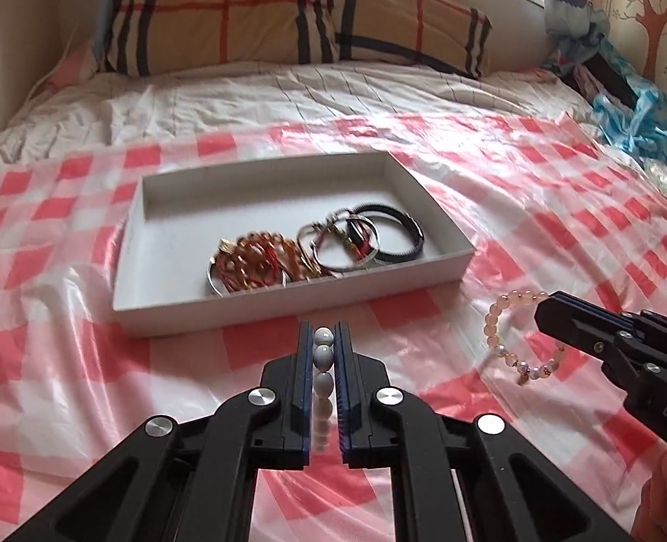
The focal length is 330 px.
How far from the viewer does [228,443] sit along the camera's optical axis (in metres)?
0.064

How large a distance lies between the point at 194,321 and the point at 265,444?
6.55 inches

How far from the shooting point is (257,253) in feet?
0.883

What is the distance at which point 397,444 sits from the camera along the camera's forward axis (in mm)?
70

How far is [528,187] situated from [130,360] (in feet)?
1.623

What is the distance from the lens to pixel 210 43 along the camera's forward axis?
0.637 m

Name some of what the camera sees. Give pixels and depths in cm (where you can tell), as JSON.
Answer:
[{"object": "white tray", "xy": [134, 252], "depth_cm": 25.6}, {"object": "white bead bracelet", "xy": [322, 355]}, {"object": "red-and-white checked plastic cloth", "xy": [23, 355]}, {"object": "black bangle", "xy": [395, 233]}]

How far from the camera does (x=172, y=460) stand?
0.060 m

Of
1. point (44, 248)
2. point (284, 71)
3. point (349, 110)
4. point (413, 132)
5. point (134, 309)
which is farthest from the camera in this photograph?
point (284, 71)

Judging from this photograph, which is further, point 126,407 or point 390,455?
point 126,407

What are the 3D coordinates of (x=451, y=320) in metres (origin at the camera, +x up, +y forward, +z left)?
(-0.042, 0.258, -0.097)

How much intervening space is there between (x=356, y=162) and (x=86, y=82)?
75.3 centimetres

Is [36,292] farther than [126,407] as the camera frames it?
Yes

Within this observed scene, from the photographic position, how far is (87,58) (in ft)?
1.801

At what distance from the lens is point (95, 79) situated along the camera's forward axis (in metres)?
0.574

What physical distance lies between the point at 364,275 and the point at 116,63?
86.8cm

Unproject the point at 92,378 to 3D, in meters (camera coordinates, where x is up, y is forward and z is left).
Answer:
(-0.076, 0.170, 0.159)

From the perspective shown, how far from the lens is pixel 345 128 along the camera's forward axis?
50.5cm
